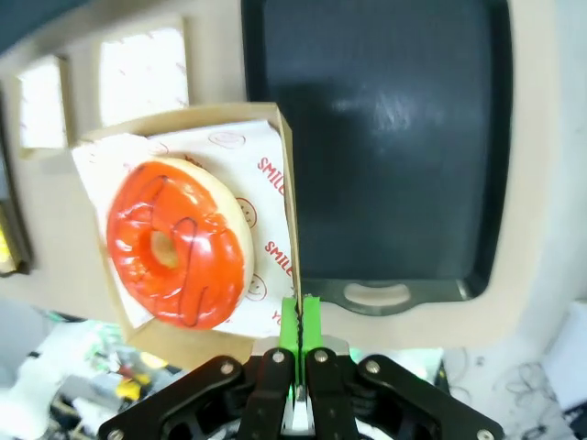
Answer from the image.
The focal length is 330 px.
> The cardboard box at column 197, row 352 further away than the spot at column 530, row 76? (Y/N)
N
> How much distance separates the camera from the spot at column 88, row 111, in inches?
about 14.8 inches
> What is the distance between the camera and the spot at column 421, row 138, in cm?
about 33.4 centimeters
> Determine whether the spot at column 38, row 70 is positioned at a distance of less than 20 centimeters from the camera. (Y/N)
N
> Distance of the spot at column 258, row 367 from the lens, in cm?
about 10.0 centimeters
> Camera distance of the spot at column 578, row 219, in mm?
about 1112 millimeters
